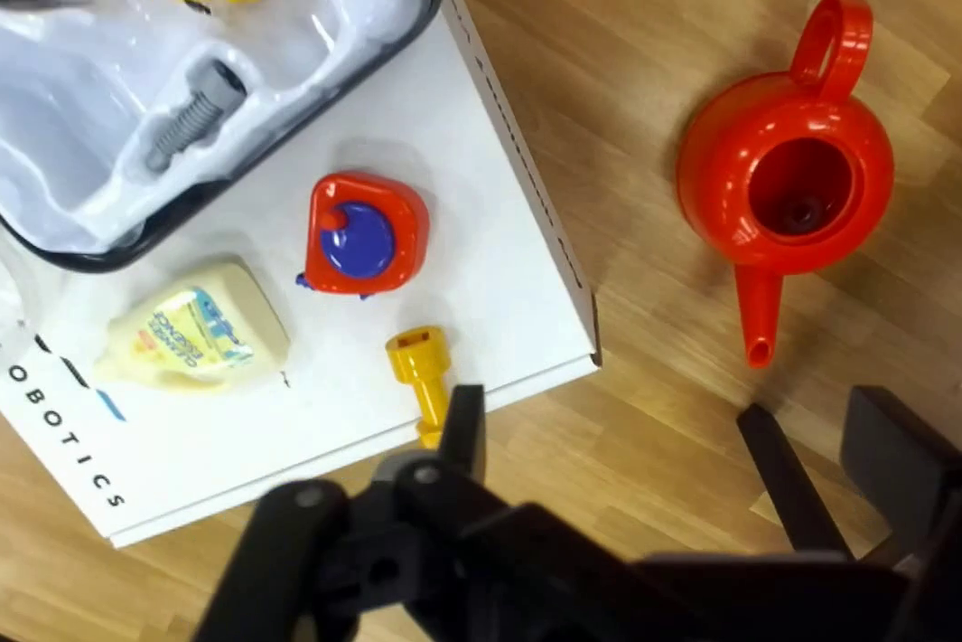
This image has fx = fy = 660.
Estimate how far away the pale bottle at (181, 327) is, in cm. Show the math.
True size ≈ 5.8 cm
Edges: (164, 286), (208, 392)
Size in the image = √((208 − 164)² + (392 − 286)²) = 115 px
Depth = focal length × true size / size in the image = 660 × 5.8 / 115 = 33.3 cm
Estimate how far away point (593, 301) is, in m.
0.43
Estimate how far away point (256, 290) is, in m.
0.33
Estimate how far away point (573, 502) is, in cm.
51.1
